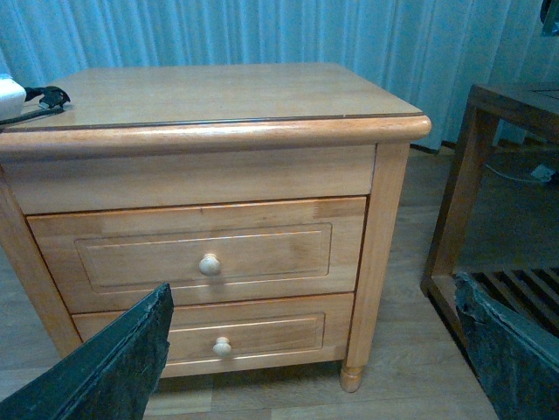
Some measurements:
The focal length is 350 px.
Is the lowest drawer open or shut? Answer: The lowest drawer is shut.
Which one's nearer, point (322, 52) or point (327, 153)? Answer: point (327, 153)
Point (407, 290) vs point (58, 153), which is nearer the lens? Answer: point (58, 153)
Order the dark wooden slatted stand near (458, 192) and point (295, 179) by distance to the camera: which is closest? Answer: point (295, 179)
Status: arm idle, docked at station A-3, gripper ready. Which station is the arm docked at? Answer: The arm is docked at station A-3.
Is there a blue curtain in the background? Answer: Yes, a blue curtain hangs along the back.
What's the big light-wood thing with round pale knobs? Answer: It's a wooden cabinet with drawers.
